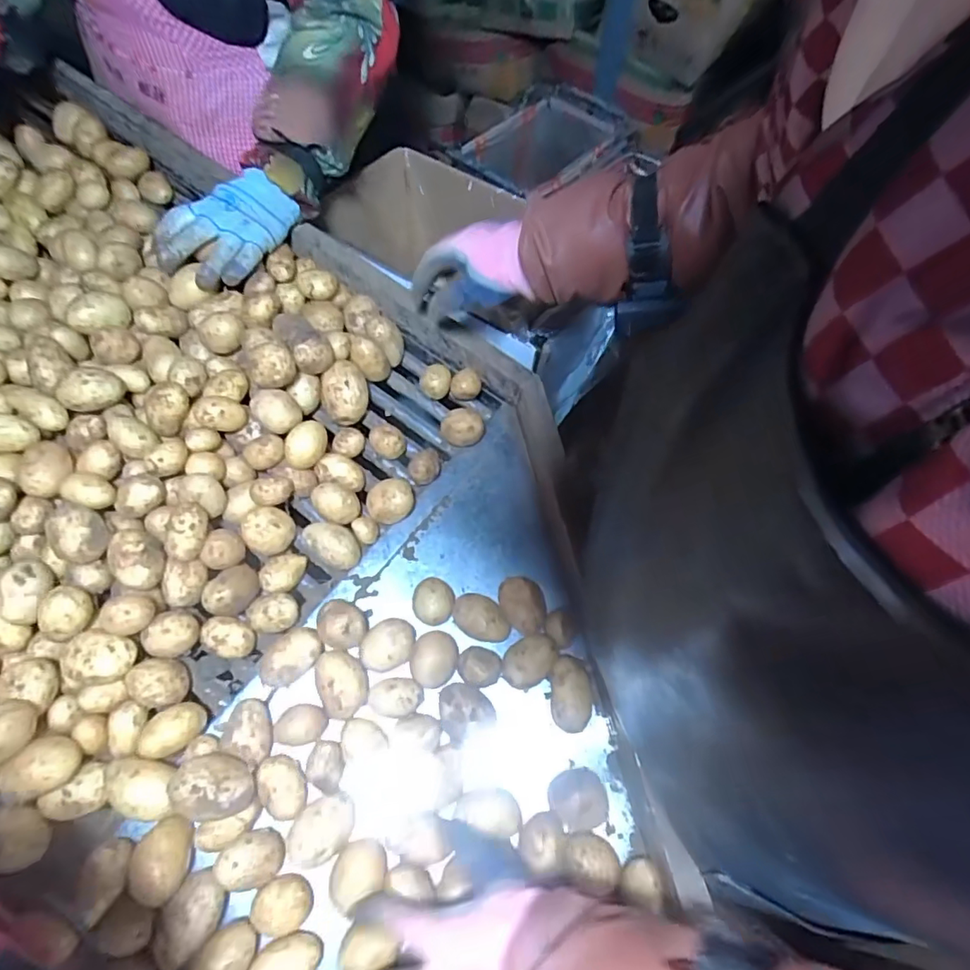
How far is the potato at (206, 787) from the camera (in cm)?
41.5
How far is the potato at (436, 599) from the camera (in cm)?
52.7
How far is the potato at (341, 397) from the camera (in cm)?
60.9
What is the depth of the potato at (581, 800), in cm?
46.2
